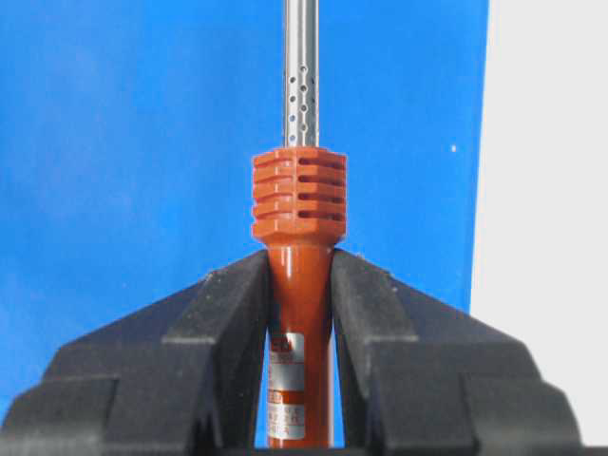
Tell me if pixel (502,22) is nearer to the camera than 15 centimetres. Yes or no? No
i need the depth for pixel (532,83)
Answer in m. About 0.294 metres from the camera.
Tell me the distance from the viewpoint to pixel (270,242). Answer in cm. It's roughly 15.1 centimetres from the lens.
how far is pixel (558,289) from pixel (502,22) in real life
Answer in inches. approx 5.1 inches
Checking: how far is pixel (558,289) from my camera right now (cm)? It's about 28.9 centimetres away.
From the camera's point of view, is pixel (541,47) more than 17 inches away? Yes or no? No
